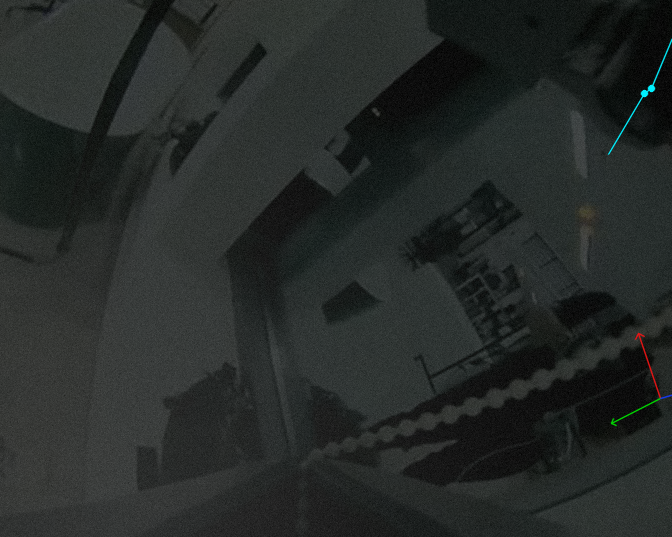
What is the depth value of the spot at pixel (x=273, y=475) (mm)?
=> 85 millimeters
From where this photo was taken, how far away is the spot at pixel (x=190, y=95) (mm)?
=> 1722 millimeters
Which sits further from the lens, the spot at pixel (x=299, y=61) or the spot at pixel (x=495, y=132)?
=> The spot at pixel (x=495, y=132)
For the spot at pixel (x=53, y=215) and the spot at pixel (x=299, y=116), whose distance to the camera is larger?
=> The spot at pixel (x=53, y=215)
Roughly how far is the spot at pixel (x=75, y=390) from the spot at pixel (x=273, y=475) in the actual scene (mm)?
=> 934 millimeters
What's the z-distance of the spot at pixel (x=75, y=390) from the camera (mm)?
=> 634 millimeters
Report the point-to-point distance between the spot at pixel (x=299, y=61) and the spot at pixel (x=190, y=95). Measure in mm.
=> 1614 millimeters
